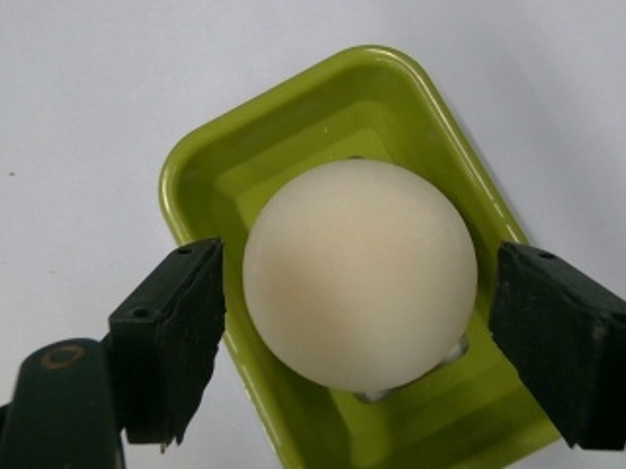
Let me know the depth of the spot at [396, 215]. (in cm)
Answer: roughly 11.2 cm
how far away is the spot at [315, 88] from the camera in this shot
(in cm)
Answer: roughly 13.2 cm
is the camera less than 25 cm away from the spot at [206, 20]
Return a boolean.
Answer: true
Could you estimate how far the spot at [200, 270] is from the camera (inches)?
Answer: roughly 3.3 in
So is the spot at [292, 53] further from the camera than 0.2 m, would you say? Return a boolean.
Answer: false
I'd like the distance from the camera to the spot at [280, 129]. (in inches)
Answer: roughly 5.6 in
